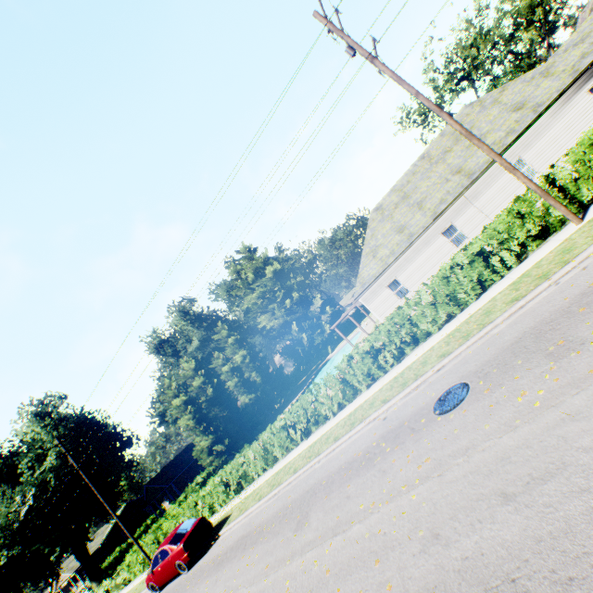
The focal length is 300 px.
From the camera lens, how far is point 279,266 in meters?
50.9

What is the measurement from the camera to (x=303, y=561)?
22.8 ft

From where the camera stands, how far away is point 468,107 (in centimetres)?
2192

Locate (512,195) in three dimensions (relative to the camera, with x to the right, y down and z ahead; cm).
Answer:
(1324, -615, 1814)

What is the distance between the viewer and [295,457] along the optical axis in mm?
14516

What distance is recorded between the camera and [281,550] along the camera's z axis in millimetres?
8258

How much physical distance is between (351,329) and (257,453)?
3921 cm

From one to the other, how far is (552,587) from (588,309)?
17.0 feet

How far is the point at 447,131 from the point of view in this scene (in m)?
22.7

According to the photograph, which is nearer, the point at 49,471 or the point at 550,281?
the point at 550,281

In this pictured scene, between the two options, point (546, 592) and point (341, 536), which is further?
point (341, 536)

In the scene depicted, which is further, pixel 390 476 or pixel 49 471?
pixel 49 471

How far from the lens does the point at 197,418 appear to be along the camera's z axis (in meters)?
33.9

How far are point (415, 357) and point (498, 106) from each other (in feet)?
61.8

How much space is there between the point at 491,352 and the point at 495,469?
379 centimetres

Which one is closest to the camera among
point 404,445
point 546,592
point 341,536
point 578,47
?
point 546,592

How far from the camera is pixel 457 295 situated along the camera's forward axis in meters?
11.9

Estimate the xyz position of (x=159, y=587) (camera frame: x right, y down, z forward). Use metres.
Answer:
(-6.93, 14.78, 15.04)

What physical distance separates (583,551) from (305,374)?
180ft

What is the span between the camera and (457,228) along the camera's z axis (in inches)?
768

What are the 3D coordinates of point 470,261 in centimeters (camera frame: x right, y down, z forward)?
(671, -134, 1145)

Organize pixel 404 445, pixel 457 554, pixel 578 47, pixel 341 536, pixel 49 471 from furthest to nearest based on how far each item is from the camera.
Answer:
pixel 49 471 → pixel 578 47 → pixel 404 445 → pixel 341 536 → pixel 457 554

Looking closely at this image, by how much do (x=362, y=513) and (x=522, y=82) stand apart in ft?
83.9
